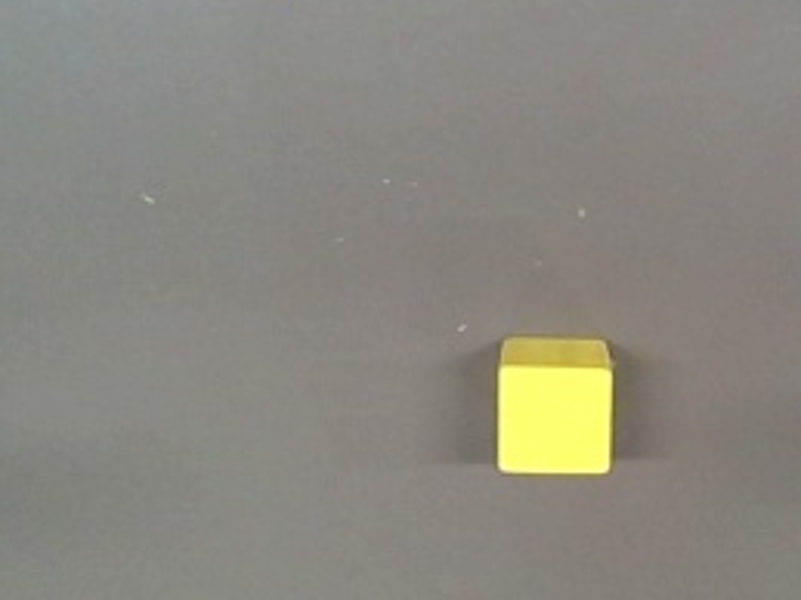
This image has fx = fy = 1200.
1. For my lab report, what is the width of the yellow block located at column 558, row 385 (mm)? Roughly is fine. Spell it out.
forty-nine millimetres
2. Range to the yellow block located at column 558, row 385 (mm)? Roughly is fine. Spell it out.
five hundred twenty-two millimetres
